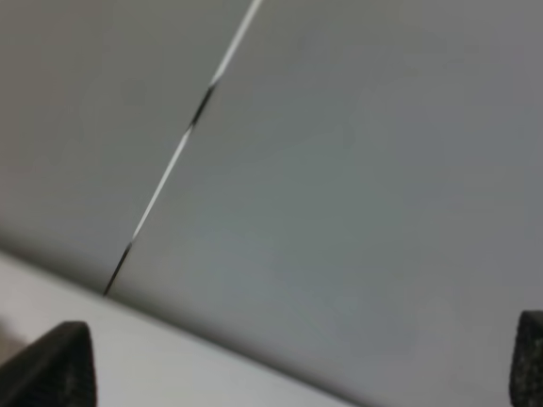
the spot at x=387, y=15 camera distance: 11.2 inches
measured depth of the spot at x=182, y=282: 19.2 inches
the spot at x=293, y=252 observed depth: 17.0 inches
